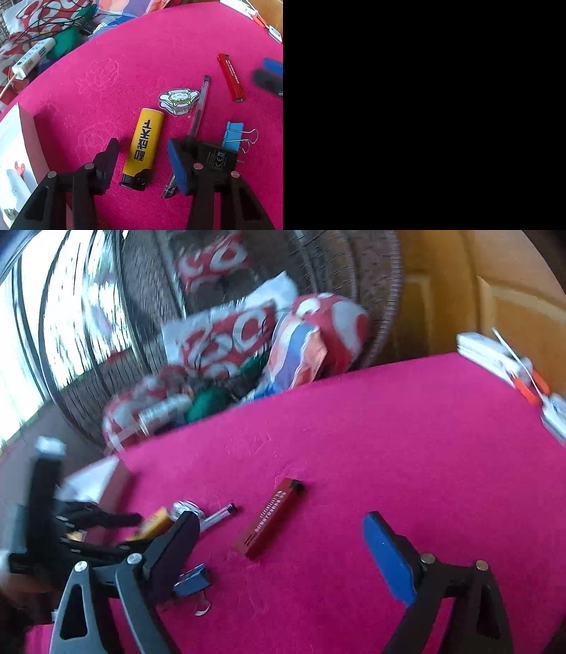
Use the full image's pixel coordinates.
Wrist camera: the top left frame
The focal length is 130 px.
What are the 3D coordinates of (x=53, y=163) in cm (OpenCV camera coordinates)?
(-10.8, 6.0, 12.4)

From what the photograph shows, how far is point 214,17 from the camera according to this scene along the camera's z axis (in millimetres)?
217

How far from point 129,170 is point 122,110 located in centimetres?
6.6

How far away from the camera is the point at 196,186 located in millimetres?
62

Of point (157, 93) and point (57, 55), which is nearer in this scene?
point (157, 93)

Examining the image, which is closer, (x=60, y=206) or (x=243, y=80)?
(x=60, y=206)

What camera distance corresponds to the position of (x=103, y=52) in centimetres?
18.7

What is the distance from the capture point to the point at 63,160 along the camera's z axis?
126mm

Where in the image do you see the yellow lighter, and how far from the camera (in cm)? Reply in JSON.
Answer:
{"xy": [144, 141], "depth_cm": 11.5}

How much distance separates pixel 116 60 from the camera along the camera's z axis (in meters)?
0.175

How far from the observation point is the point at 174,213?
0.315 feet

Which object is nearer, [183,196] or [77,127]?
[183,196]

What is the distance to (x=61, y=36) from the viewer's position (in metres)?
0.242

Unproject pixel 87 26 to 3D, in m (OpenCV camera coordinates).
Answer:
(-0.166, -0.265, 0.301)

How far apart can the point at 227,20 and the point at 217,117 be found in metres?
0.293

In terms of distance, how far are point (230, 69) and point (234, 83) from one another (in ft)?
0.074

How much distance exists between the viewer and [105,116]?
143 mm

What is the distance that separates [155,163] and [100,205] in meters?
0.074
